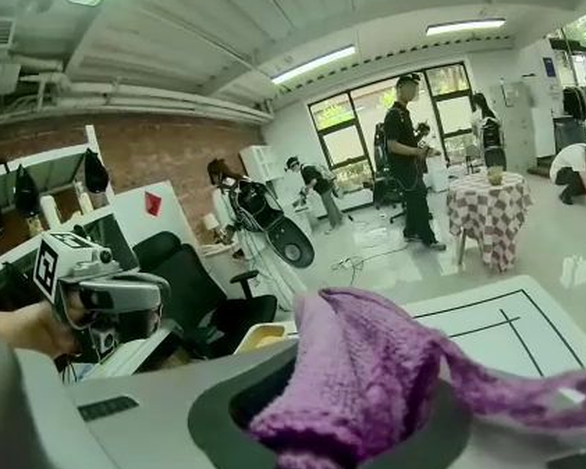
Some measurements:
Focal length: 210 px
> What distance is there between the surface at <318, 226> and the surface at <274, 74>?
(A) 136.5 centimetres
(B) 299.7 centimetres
B
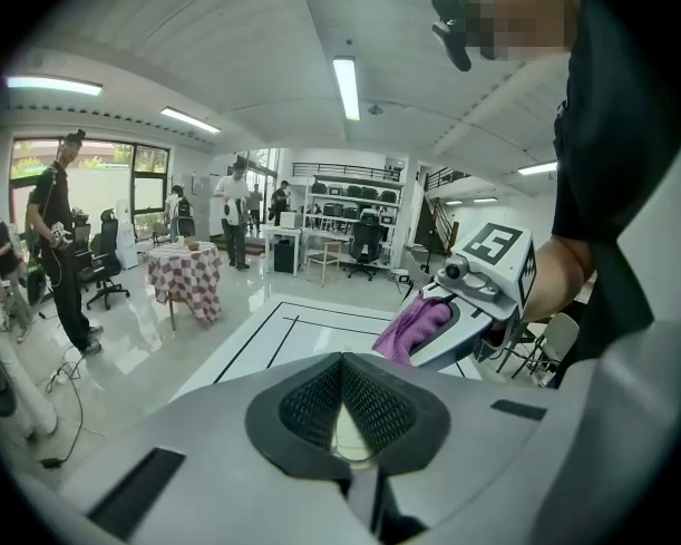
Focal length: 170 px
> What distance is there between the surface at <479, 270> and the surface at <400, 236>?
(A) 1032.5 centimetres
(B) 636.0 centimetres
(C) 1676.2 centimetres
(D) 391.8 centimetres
D
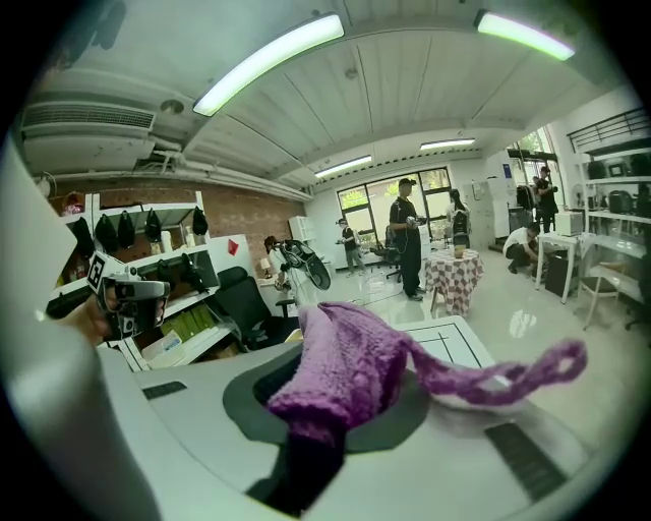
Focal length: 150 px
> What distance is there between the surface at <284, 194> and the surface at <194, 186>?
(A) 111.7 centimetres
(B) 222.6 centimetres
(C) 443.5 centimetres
B
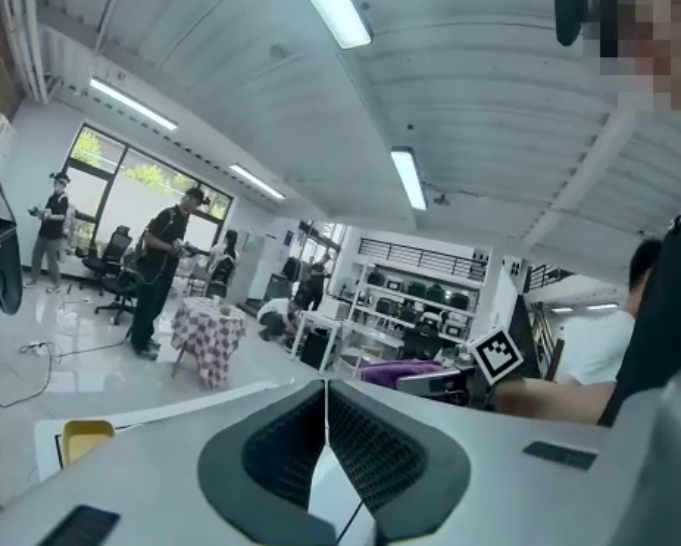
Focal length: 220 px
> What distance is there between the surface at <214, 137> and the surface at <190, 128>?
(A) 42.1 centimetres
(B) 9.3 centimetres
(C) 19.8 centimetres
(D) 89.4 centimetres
A
